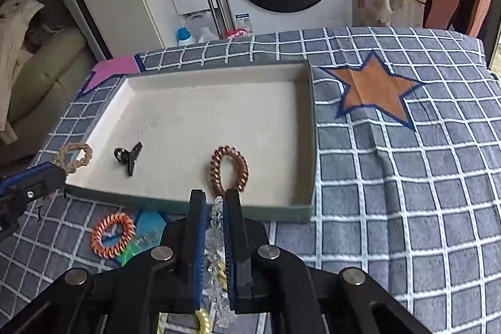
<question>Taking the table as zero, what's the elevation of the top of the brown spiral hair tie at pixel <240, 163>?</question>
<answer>2.6 centimetres</answer>
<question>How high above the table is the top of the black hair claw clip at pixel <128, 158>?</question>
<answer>2.2 centimetres</answer>
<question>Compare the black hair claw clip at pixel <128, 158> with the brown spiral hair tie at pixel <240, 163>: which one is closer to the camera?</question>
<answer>the brown spiral hair tie</answer>
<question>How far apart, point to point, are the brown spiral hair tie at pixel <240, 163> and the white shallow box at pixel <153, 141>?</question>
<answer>13.0 centimetres</answer>
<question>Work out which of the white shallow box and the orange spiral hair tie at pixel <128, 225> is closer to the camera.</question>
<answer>the orange spiral hair tie</answer>
